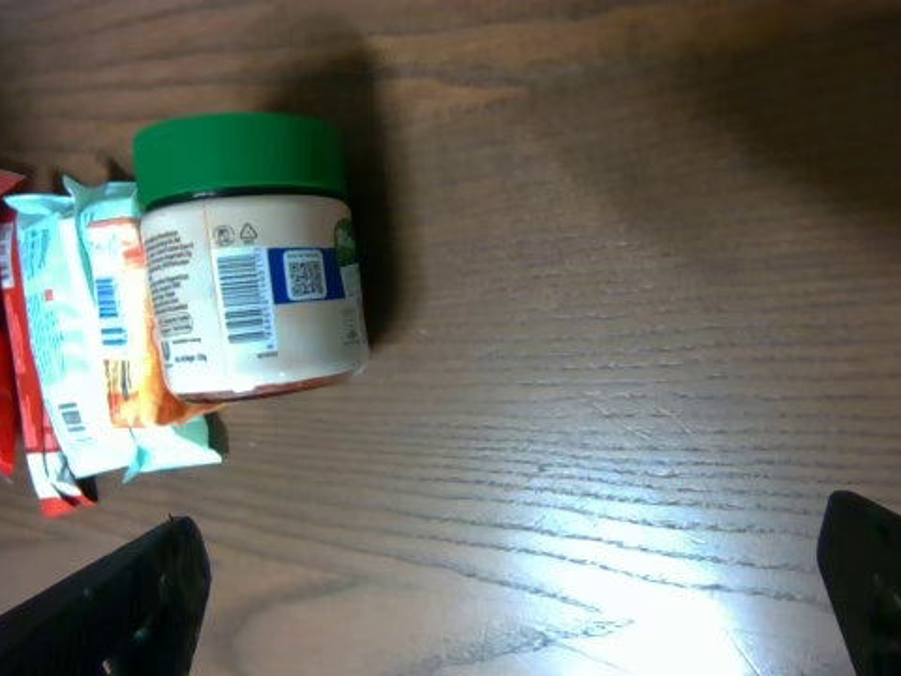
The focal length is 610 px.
1. For a two-finger grasp, how wide is the jar?
Approx. 2.5 inches
2. Tell me the distance from the viewpoint to the jar.
Approx. 7.1 inches
